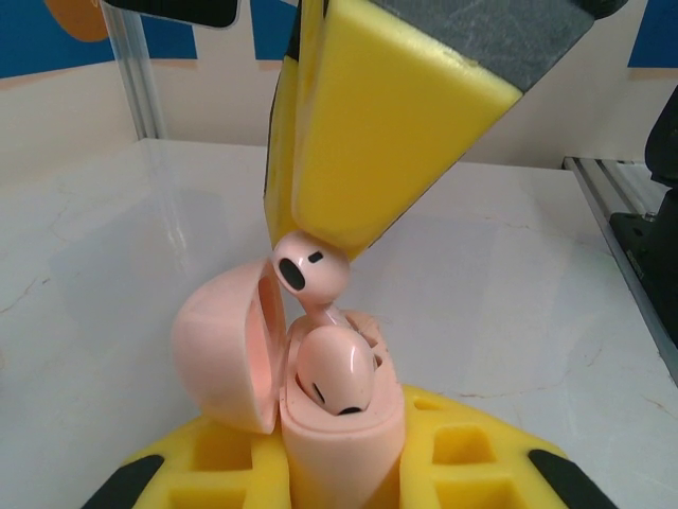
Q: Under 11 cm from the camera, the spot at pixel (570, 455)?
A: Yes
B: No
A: B
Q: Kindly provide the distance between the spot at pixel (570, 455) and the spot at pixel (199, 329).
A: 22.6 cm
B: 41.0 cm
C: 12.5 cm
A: A
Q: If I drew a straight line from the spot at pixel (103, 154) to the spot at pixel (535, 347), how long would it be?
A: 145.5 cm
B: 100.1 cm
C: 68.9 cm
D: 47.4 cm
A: C
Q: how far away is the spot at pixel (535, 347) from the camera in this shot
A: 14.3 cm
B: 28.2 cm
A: B
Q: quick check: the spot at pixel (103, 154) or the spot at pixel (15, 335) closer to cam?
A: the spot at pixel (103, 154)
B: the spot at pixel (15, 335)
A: B
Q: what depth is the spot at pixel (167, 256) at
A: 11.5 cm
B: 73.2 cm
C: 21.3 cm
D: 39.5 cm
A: D
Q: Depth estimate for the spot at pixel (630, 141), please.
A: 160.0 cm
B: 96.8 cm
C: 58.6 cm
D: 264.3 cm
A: C
